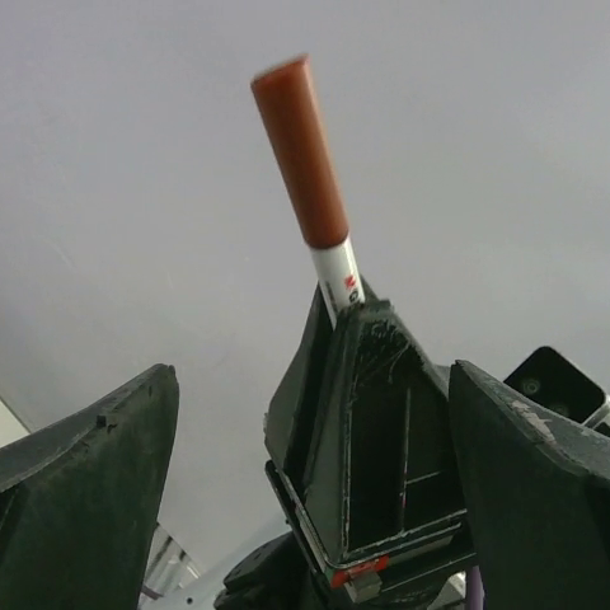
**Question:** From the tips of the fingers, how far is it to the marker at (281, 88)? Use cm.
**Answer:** 7.6

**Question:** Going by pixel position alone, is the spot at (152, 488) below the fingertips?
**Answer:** yes

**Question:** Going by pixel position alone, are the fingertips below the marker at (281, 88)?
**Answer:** yes

